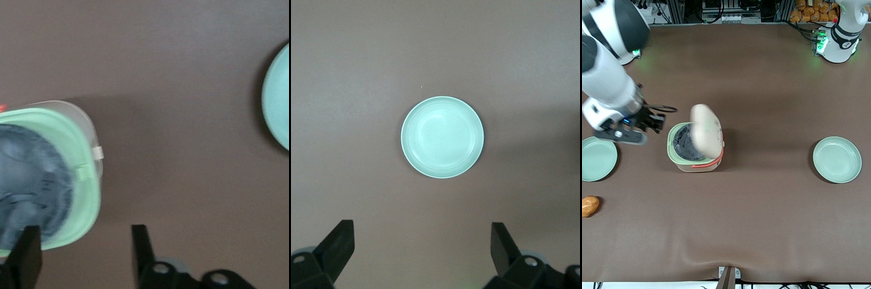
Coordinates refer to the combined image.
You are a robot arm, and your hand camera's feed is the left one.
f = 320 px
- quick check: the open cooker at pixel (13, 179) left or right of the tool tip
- left
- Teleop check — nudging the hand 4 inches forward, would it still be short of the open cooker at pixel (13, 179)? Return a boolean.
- true
